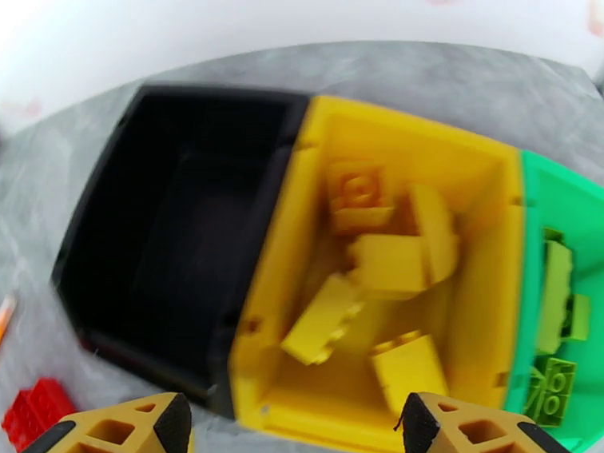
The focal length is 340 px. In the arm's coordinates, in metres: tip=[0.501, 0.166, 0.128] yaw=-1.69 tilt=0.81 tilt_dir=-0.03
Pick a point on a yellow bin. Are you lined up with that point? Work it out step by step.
Yellow bin: pixel (329, 403)
Going straight down, the gripper lands at: (314, 384)
Error right in the picture ≈ 0.009 m
Error up in the picture ≈ -0.011 m
Picture right, in the arm's axes = (cos(yaw), sin(yaw)) = (cos(-1.69), sin(-1.69)) = (-0.119, -0.993)
Picture up, in the arm's axes = (-sin(yaw), cos(yaw)) = (0.993, -0.119)
Move = error right * picture right + error up * picture up = 0.009 * (-0.119, -0.993) + (-0.011) * (0.993, -0.119) = (-0.012, -0.008) m
New position = tip + move = (0.501, 0.166) + (-0.012, -0.008) = (0.489, 0.158) m
Distance to move = sqrt((-0.012)^2 + (-0.008)^2) = 0.014 m
Lined up (within 0.02 m)? 0.014 < 0.02, so yes
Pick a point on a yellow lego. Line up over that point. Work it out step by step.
Yellow lego: pixel (323, 323)
Going straight down, the gripper lands at: (314, 384)
Error right in the picture ≈ 0.007 m
Error up in the picture ≈ 0.035 m
Picture right, in the arm's axes = (cos(yaw), sin(yaw)) = (cos(-1.69), sin(-1.69)) = (-0.119, -0.993)
Picture up, in the arm's axes = (-sin(yaw), cos(yaw)) = (0.993, -0.119)
Move = error right * picture right + error up * picture up = 0.007 * (-0.119, -0.993) + 0.035 * (0.993, -0.119) = (0.034, -0.011) m
New position = tip + move = (0.501, 0.166) + (0.034, -0.011) = (0.535, 0.155) m
Distance to move = sqrt(0.034^2 + (-0.011)^2) = 0.036 m
Lined up before moving (within 0.02 m)? 0.036 >= 0.02, so no
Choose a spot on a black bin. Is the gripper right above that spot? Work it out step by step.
Black bin: pixel (159, 255)
Going straight down, the gripper lands at: (314, 384)
Error right in the picture ≈ -0.110 m
Error up in the picture ≈ 0.087 m
Picture right, in the arm's axes = (cos(yaw), sin(yaw)) = (cos(-1.69), sin(-1.69)) = (-0.119, -0.993)
Picture up, in the arm's axes = (-sin(yaw), cos(yaw)) = (0.993, -0.119)
Move = error right * picture right + error up * picture up = -0.110 * (-0.119, -0.993) + 0.087 * (0.993, -0.119) = (0.099, 0.099) m
New position = tip + move = (0.501, 0.166) + (0.099, 0.099) = (0.600, 0.265) m
Distance to move = sqrt(0.099^2 + 0.099^2) = 0.140 m
Lined up (within 0.02 m)? 0.140 >= 0.02, so no
